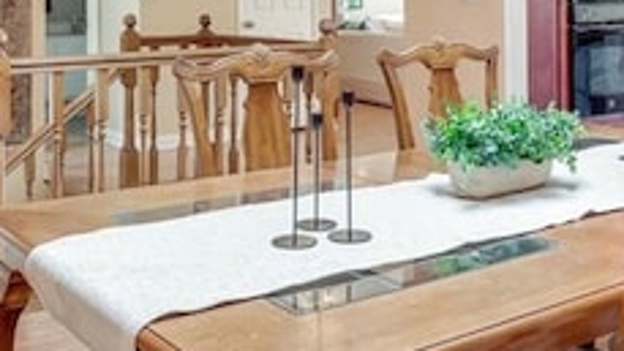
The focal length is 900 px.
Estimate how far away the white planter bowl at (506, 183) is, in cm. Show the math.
Endpoints: (448, 180), (552, 176)
True size ≈ 21.9 cm
Apparent size = √((552 − 448)² + (180 − 176)²) = 104 px
Distance from the camera = focal length × true size / apparent size = 900 × 21.9 / 104 = 189.5 cm
